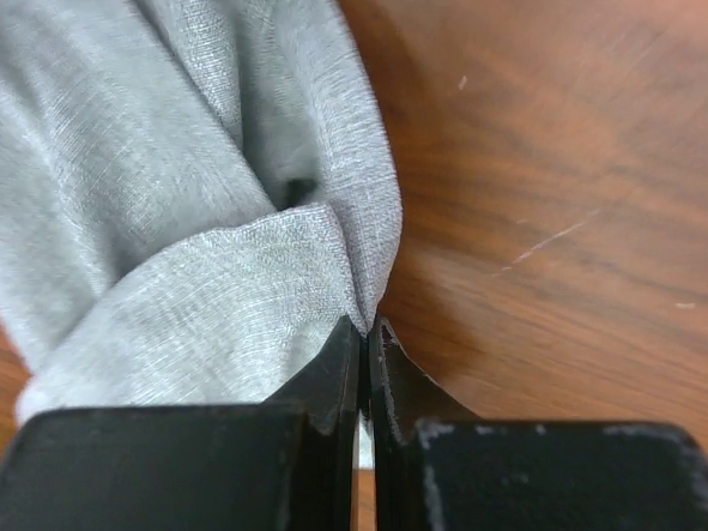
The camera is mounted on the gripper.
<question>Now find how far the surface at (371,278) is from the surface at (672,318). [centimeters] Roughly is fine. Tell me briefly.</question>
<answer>distance from the surface at (672,318) to the surface at (371,278) is roughly 13 centimeters</answer>
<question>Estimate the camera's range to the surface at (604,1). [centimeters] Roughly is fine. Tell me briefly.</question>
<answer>The surface at (604,1) lies at roughly 15 centimeters from the camera.</answer>
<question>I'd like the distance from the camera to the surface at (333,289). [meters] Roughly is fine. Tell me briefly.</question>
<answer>The z-distance from the camera to the surface at (333,289) is 0.15 meters.</answer>
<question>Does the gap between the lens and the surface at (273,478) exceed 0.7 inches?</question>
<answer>yes</answer>
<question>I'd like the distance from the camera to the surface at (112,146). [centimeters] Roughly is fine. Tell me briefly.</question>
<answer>The depth of the surface at (112,146) is 18 centimeters.</answer>
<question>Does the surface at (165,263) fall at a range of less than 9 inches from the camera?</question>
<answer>yes</answer>
